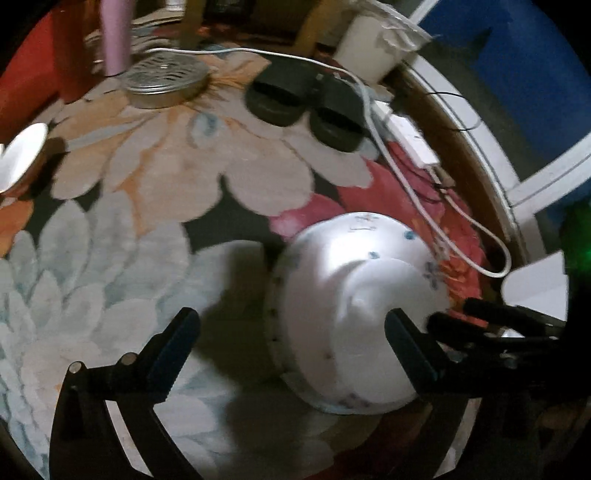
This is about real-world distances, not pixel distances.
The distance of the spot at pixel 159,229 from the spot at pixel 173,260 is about 35 millimetres.
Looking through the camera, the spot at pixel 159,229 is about 188 millimetres away.
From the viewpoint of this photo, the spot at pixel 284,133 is 291 millimetres away.
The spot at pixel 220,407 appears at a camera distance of 153 millimetres.
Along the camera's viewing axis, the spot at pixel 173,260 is 184 millimetres out.
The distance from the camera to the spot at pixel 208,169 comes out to 229 millimetres.
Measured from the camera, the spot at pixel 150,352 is 68 millimetres away.
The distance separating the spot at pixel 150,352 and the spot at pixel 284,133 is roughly 301 millimetres.
